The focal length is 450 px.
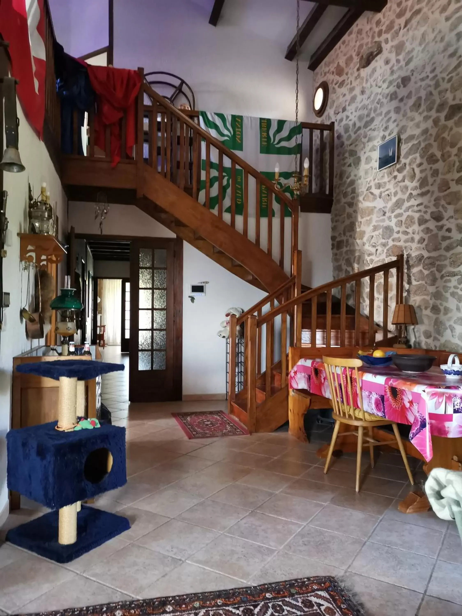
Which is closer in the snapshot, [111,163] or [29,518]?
[29,518]

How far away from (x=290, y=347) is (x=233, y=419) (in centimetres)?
114

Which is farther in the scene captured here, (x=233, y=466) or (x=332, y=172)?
(x=332, y=172)

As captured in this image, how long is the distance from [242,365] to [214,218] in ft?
7.17

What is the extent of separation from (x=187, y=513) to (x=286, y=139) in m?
5.07

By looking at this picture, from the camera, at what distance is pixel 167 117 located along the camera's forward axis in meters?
4.96

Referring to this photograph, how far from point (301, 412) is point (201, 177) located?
3227 millimetres

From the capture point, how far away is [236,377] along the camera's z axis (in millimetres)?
6250

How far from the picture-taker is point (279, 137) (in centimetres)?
618

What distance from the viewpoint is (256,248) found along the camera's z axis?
5.07 meters

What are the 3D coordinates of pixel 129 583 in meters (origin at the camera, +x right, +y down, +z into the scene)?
(-0.43, 1.18, 1.94)

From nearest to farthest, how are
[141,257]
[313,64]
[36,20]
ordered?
[36,20] → [141,257] → [313,64]

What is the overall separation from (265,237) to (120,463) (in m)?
4.23

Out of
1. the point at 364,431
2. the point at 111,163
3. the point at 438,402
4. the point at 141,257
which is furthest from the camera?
the point at 141,257

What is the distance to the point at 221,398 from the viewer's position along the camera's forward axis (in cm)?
618

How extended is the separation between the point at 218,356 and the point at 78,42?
18.4 feet

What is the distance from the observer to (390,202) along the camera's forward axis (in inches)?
202

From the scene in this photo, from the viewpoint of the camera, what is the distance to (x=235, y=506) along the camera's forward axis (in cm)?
275

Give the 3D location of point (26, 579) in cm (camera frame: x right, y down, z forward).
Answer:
(-89, 118, 197)

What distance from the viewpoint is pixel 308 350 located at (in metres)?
4.25

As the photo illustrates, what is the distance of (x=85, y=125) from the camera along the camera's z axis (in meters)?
6.05

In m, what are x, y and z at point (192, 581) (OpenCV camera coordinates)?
(-0.17, 1.17, 1.95)

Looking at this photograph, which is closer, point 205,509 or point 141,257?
point 205,509
